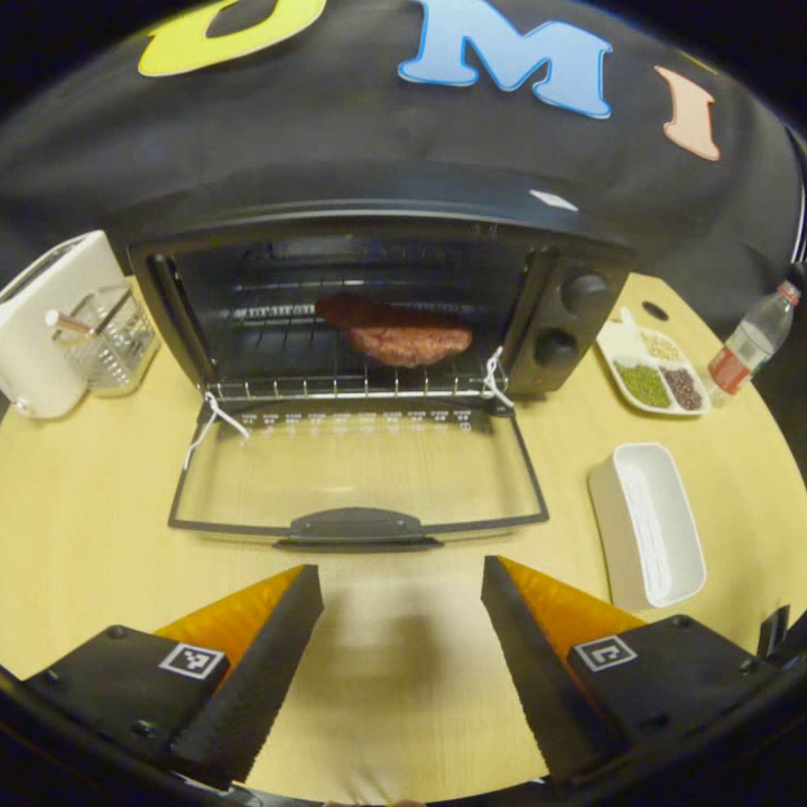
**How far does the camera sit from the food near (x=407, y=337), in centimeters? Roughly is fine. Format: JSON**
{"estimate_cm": 28}

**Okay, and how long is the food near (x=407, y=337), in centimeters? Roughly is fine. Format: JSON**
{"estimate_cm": 12}

